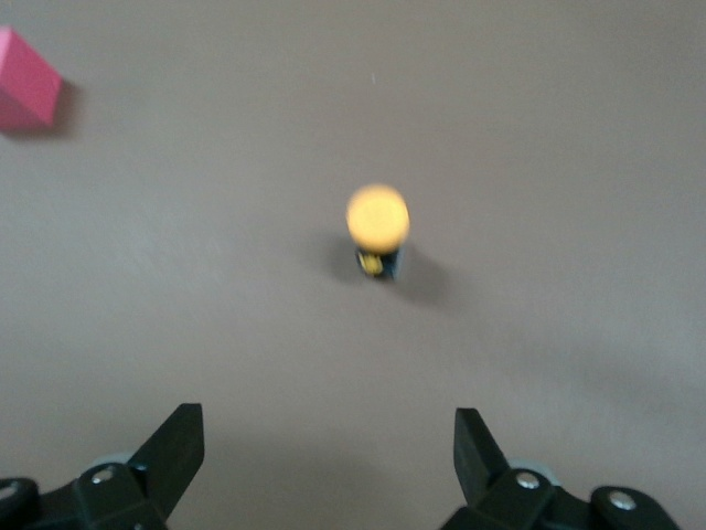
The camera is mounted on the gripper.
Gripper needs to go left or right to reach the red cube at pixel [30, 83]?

left

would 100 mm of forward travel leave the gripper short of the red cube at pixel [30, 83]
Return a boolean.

True

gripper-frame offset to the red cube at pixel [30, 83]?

Left by 288 mm, up by 212 mm and forward by 243 mm

